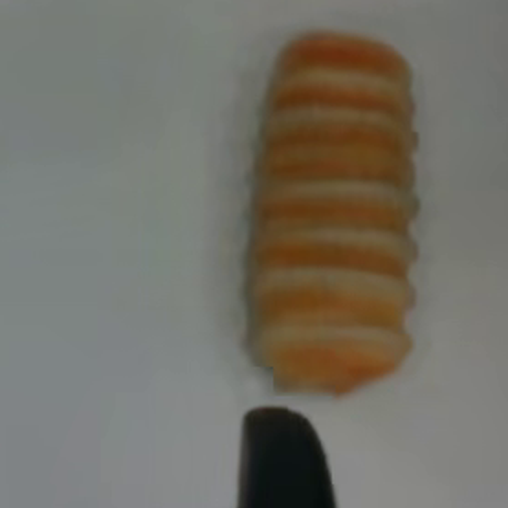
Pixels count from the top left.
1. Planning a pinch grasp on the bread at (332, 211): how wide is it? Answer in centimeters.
That'd be about 6.5 cm.
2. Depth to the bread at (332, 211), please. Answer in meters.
It's roughly 0.437 m from the lens.
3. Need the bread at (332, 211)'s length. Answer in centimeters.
It's 14.9 cm long.
